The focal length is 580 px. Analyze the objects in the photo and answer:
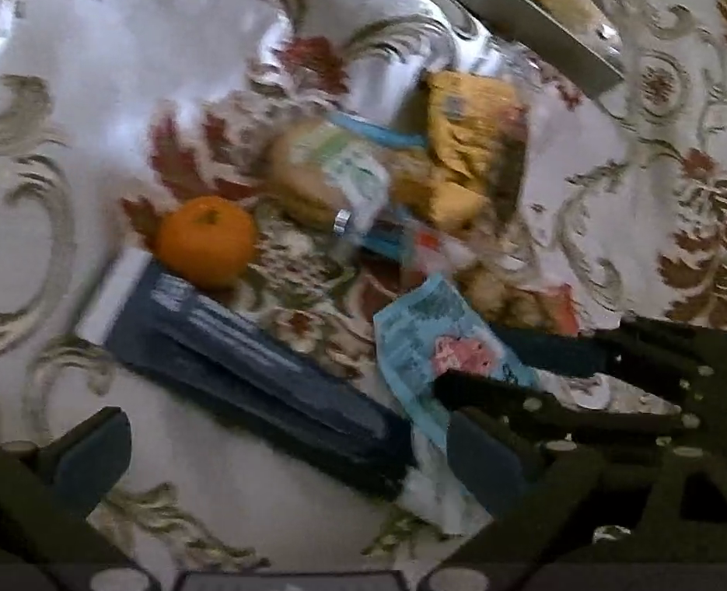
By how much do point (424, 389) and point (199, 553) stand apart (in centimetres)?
11.9

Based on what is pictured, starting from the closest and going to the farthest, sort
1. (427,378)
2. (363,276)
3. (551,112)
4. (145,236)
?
(145,236), (427,378), (363,276), (551,112)

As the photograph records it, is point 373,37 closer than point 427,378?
No

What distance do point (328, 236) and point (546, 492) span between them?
19.3cm

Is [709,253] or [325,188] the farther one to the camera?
[709,253]

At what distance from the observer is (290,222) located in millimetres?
259

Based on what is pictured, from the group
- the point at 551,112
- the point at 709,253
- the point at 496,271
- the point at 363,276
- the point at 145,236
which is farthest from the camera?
the point at 709,253

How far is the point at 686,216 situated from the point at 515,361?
0.281m

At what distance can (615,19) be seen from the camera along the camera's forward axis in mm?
468

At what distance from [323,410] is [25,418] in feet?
0.356

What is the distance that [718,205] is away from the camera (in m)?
0.428

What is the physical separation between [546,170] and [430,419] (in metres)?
0.238

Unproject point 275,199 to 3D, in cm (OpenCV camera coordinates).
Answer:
(-3.9, -4.3, 25.6)

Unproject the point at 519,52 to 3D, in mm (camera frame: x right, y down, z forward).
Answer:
(109, -161, 356)

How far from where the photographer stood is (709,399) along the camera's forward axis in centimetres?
19.9

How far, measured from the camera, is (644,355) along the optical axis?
0.773ft

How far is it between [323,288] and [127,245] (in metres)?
0.089

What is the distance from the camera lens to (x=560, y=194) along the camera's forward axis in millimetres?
409

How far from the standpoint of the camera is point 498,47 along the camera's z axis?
0.318m

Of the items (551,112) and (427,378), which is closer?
(427,378)

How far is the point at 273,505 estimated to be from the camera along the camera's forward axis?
187 millimetres

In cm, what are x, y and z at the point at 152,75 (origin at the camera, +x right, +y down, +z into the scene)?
(-9.2, -9.8, 23.1)

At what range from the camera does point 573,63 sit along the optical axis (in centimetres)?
38.0
